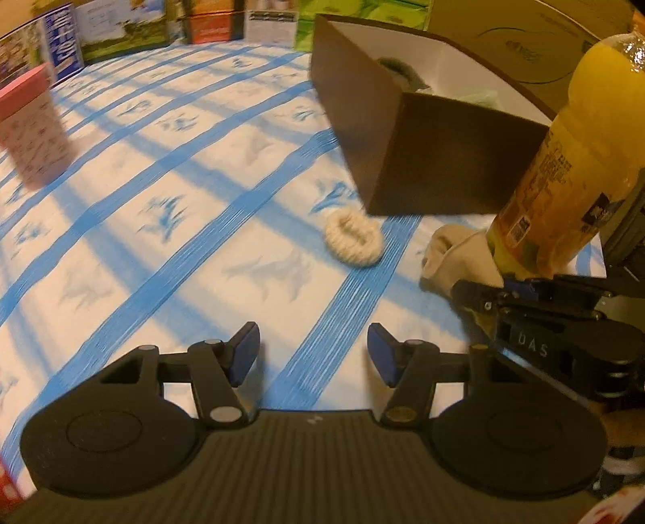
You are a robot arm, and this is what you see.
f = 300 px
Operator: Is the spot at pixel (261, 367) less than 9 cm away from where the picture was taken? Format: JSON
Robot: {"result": false}
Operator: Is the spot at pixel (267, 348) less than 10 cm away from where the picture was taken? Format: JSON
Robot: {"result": false}
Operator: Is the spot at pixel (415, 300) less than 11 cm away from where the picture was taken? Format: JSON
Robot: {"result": false}
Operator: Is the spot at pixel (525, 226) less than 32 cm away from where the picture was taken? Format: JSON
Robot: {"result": true}
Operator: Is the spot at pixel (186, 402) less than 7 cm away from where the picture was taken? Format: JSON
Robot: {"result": false}
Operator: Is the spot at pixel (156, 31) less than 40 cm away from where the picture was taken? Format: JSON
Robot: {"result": false}
